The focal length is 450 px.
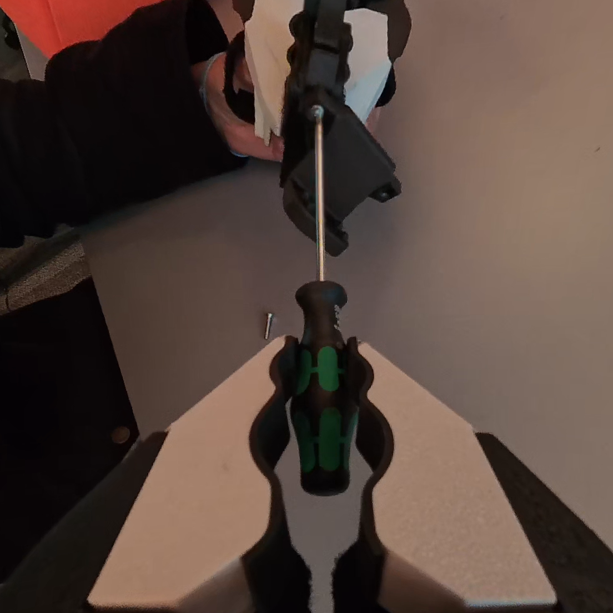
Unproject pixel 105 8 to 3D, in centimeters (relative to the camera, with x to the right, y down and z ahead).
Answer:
(-18.9, -27.2, 50.3)

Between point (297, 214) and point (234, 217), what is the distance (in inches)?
7.26

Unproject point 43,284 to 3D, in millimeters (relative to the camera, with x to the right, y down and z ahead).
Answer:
(-896, -48, 1623)

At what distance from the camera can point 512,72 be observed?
1.180ft

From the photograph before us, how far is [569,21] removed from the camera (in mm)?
365

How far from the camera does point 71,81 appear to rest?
386 millimetres

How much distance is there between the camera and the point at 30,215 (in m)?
0.426

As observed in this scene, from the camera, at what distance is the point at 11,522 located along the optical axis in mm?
288

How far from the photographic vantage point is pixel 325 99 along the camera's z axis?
0.631 ft

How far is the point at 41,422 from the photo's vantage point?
0.348 metres

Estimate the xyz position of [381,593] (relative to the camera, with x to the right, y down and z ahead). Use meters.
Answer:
(0.012, 0.046, 0.064)

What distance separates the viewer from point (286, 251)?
0.350 metres

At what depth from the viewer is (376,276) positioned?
311 millimetres
